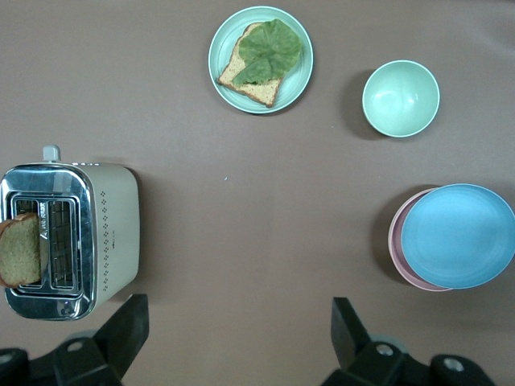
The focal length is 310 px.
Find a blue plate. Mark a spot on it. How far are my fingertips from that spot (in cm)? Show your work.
Where the fingertips would meet: at (240, 314), depth: about 16.4 cm
Blue plate: at (458, 235), depth: about 58.2 cm
Forward = object depth - fingertip depth = 58.2 - 16.4 = 41.8 cm
Right of the fingertips: about 38.3 cm
Down from the fingertips: about 1.1 cm
Straight-line distance = sqrt(forward^2 + right^2 + down^2) = sqrt(41.8^2 + 38.3^2 + 1.1^2) = 56.7 cm
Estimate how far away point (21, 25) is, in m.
0.63
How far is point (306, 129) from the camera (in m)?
0.61
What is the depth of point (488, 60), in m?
0.58
